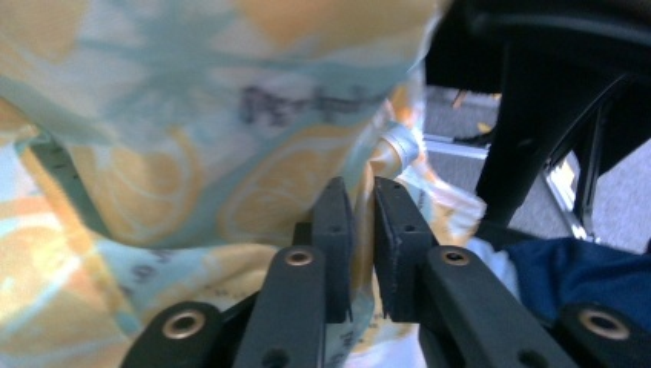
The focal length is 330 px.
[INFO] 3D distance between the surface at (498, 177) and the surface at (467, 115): 1167 mm
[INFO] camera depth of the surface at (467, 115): 1466 mm
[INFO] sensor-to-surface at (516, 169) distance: 398 mm
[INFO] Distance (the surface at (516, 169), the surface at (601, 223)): 1048 mm
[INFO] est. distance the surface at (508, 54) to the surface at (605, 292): 218 mm
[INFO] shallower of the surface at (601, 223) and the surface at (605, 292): The surface at (605, 292)
